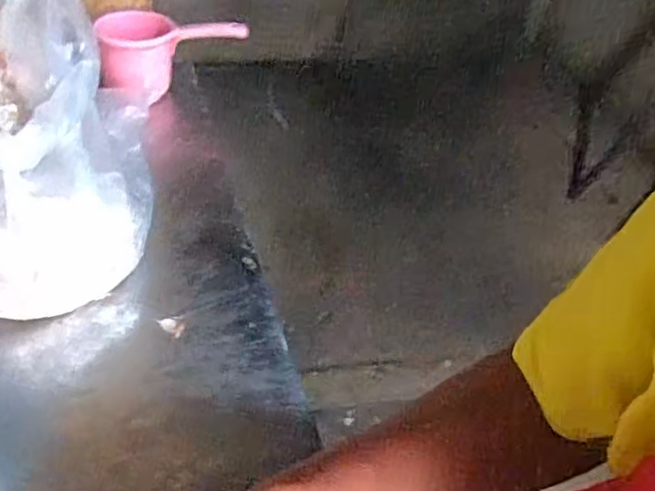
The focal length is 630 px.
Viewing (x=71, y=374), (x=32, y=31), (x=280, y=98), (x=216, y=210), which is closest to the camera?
(x=71, y=374)

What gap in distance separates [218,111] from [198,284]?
587mm

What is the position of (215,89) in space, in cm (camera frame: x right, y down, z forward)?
(-21.8, -29.5, 119.7)

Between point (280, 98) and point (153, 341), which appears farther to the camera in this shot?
point (280, 98)

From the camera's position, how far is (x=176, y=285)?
0.740 metres

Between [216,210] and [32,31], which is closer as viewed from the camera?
[32,31]

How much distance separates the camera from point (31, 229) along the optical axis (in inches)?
25.28

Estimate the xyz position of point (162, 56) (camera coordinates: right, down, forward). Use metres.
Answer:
(-0.279, -0.315, 1.040)

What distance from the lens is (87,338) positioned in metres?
0.650

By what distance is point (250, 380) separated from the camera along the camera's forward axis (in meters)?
0.639

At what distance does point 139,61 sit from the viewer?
1035 mm

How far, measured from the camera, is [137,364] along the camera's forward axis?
24.87 inches

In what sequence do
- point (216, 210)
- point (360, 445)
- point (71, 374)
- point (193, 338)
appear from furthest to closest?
point (216, 210) → point (193, 338) → point (71, 374) → point (360, 445)

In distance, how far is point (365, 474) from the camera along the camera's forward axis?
1.274 feet

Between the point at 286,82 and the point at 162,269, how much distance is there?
56.6 centimetres

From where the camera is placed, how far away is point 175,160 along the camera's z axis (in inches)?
37.18

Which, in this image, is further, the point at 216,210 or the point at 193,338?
the point at 216,210

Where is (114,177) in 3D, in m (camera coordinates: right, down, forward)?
(-0.249, -0.080, 0.707)

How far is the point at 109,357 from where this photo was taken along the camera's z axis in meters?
0.634

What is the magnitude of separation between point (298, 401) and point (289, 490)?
245mm

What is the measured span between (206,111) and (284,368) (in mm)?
723

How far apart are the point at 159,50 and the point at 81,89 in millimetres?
325

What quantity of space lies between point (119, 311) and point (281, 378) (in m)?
0.205
